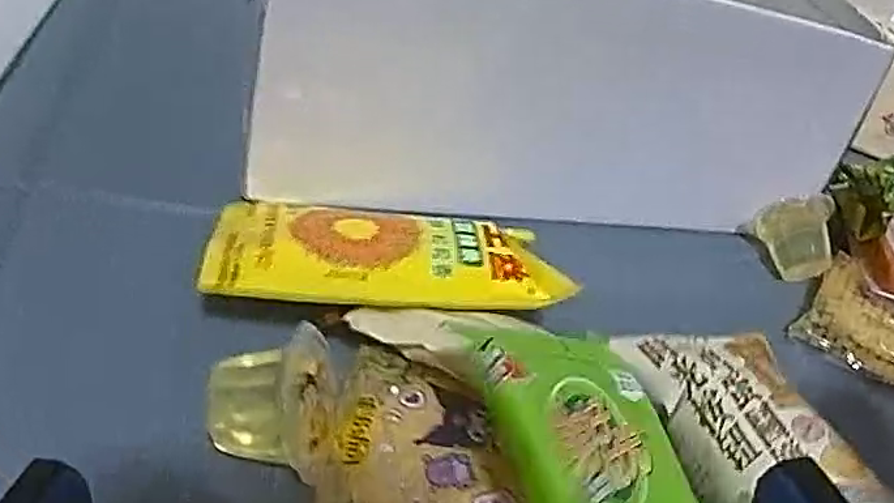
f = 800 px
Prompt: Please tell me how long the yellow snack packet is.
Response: 12.7 centimetres, roughly.

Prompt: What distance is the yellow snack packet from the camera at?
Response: Close to 27.0 centimetres.

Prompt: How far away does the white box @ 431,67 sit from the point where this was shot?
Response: Estimated at 29.6 centimetres.

